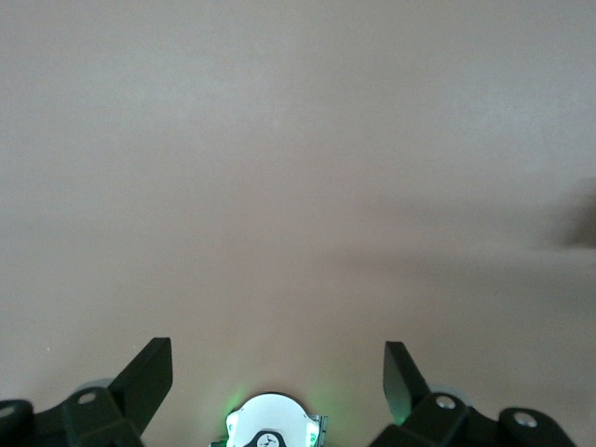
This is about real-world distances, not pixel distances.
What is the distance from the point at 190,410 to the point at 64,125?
570 mm

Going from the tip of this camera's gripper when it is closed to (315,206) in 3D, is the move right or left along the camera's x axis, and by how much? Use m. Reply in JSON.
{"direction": "right", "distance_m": 0.034}

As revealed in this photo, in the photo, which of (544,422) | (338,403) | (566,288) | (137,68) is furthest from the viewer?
(338,403)

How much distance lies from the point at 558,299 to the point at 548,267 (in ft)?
0.200

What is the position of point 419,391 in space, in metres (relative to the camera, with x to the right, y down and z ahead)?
(0.038, 0.052, 0.114)

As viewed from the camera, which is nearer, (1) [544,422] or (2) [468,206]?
(1) [544,422]

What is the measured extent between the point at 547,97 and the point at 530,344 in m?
0.408

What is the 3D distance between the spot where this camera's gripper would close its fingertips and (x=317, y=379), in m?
0.557

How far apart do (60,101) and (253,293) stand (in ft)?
1.466

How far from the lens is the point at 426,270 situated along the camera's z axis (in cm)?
60.6

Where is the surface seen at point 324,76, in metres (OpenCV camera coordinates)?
(0.036, -0.227, 0.542)

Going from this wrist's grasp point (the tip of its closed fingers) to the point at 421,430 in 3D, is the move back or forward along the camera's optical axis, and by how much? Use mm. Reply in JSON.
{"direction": "back", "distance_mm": 72}

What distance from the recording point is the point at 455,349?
25.06 inches

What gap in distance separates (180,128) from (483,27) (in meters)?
0.477

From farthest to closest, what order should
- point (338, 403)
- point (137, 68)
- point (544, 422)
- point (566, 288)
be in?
point (338, 403), point (566, 288), point (137, 68), point (544, 422)

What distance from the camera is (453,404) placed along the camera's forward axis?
0.103 metres

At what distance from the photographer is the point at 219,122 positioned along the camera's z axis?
569mm

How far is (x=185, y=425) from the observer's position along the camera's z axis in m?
0.721

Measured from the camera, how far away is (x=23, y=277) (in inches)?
26.05

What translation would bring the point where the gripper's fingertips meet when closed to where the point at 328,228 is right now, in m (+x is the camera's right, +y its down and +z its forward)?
(0.056, -0.060, 0.436)

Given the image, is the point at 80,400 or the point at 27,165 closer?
the point at 80,400

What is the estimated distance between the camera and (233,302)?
646 mm

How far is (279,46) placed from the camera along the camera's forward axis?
21.09 inches

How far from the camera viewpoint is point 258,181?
1.931 ft

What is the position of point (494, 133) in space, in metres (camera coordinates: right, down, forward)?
(0.296, -0.143, 0.546)

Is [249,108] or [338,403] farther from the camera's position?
[338,403]

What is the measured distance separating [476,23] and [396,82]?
13.4cm
